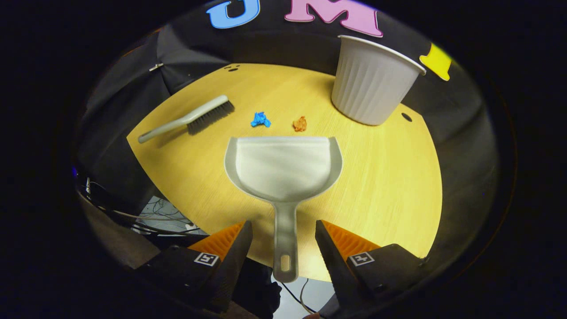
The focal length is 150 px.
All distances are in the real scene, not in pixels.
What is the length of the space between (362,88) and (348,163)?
0.188 m

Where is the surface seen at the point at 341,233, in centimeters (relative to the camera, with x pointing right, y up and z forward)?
(5.3, -7.5, 11.0)

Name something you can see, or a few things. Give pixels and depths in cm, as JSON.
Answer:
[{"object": "worktop", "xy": [385, 186], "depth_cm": 23.0}]

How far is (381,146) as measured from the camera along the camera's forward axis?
282 millimetres

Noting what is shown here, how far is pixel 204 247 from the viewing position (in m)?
0.080

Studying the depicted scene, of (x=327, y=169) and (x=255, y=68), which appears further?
(x=255, y=68)

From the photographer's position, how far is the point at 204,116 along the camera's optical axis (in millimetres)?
283

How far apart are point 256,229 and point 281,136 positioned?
19.3cm

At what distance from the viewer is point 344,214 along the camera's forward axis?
20.7cm

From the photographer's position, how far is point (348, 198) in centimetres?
22.1

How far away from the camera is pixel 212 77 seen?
52.3 cm

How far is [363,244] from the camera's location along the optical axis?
0.084m

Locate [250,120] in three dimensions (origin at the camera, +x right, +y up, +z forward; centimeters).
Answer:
(-8.0, 11.6, 31.9)

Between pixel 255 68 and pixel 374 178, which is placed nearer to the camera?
pixel 374 178

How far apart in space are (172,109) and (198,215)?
0.476 m

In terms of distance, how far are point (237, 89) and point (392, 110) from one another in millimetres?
481

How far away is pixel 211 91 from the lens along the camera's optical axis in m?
0.423

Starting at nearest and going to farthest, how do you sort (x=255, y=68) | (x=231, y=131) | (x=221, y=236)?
(x=221, y=236), (x=231, y=131), (x=255, y=68)
